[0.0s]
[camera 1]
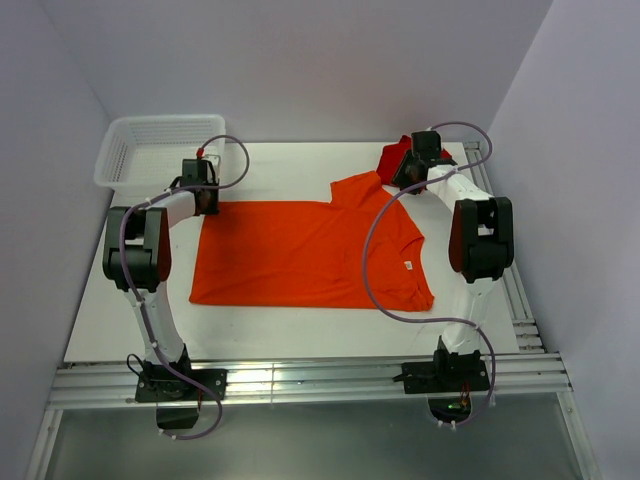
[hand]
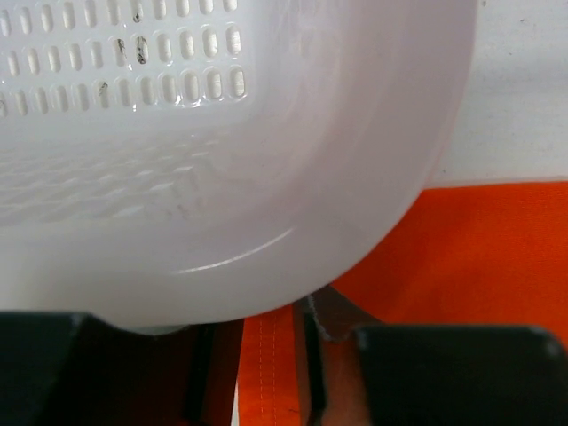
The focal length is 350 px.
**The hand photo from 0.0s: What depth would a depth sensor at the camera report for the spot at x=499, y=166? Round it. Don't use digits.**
fourteen centimetres

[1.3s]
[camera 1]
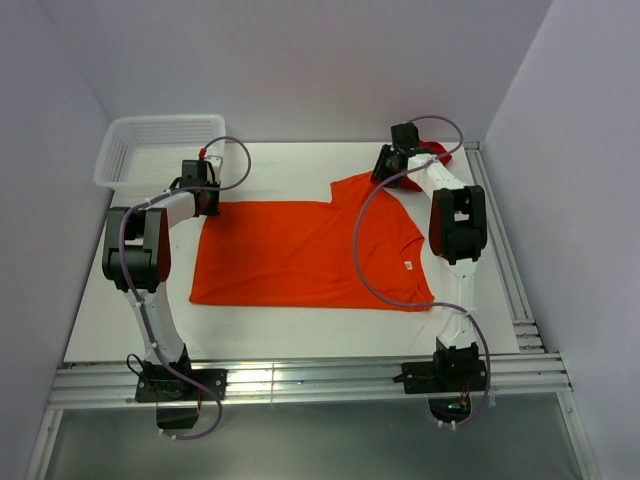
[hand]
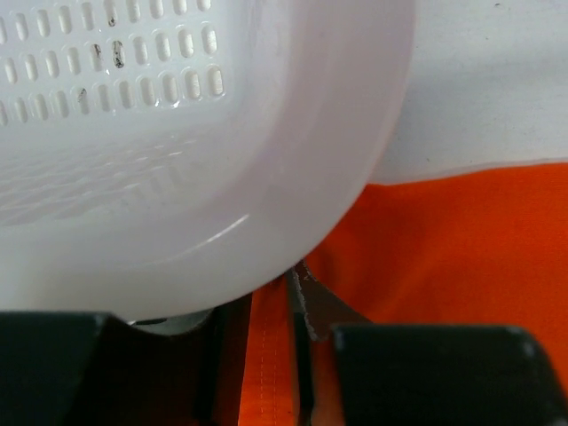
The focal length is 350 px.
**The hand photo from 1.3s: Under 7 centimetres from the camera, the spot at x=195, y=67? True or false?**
false

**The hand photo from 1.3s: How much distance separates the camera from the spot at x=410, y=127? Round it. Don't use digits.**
fourteen centimetres

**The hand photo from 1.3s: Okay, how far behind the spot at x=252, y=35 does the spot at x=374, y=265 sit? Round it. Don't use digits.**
three centimetres

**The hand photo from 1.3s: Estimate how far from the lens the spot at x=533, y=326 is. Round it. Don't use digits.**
fifteen centimetres

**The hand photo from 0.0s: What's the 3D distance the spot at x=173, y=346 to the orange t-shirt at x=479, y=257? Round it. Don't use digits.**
thirteen centimetres

